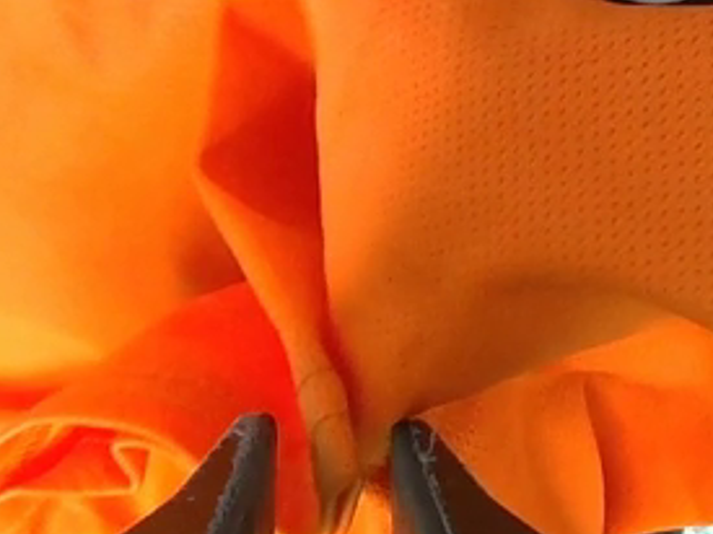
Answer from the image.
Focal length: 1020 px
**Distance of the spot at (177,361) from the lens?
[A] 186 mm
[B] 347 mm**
A

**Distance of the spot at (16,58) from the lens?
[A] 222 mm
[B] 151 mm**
A

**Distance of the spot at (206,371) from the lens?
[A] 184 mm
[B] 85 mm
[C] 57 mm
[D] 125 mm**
A

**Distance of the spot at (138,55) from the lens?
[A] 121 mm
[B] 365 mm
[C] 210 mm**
C

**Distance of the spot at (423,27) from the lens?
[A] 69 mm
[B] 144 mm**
B

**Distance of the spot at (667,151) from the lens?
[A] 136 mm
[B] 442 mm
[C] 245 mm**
A

